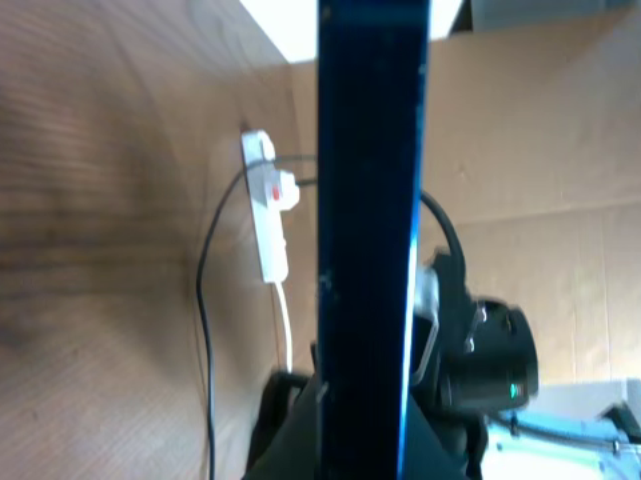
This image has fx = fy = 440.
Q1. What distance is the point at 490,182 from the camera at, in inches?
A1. The depth is 36.4 inches.

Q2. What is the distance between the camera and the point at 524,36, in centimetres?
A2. The depth is 86.3 centimetres.

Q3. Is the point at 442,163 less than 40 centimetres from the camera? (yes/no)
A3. no

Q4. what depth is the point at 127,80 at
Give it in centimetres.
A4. Around 34.0 centimetres.

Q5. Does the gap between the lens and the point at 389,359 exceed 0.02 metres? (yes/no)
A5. yes

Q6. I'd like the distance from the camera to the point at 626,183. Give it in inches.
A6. 34.2 inches, roughly.

